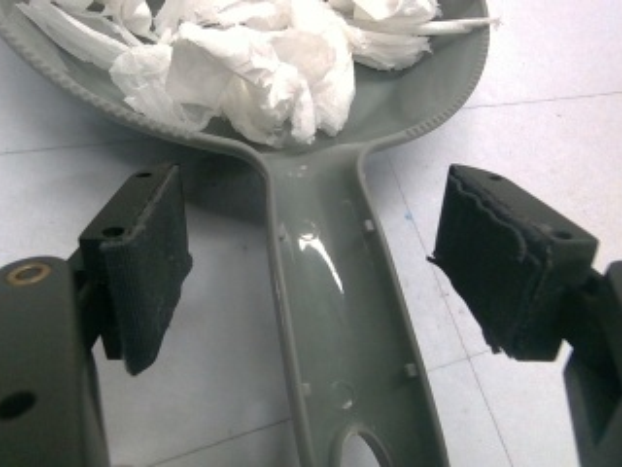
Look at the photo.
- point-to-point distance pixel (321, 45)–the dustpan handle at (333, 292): 6.6 cm.
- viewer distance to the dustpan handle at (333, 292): 8.6 cm.
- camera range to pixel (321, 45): 11.0 cm.
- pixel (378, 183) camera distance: 15.1 cm.
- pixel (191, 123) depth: 10.7 cm.
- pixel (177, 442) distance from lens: 10.4 cm.
